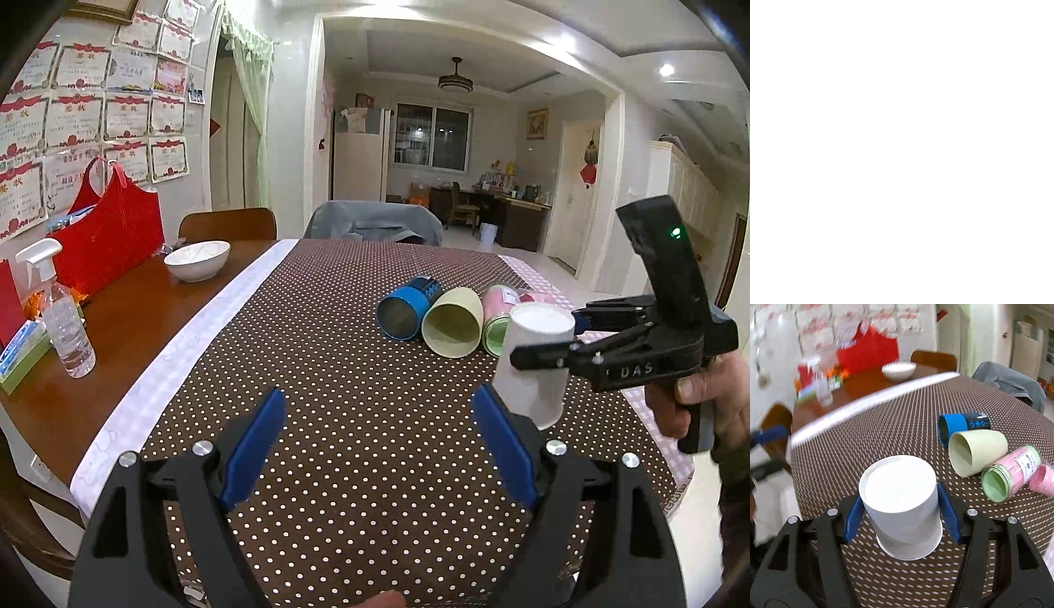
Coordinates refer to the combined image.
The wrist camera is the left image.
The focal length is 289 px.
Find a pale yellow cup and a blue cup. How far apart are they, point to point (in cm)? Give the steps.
Pale yellow cup: pixel (453, 323), depth ≈ 40.1 cm
Blue cup: pixel (408, 309), depth ≈ 40.4 cm
Offset across the image ≈ 6.7 cm
Depth offset = 40.4 − 40.1 = 0.3 cm
Distance = √(offset across the image² + depth offset²) = √(6.7² + 0.3²) = 6.7 cm
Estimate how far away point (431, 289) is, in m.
0.44
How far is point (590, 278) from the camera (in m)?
2.72
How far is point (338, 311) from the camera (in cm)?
47.7
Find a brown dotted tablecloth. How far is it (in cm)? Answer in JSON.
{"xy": [352, 355], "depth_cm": 37.6}
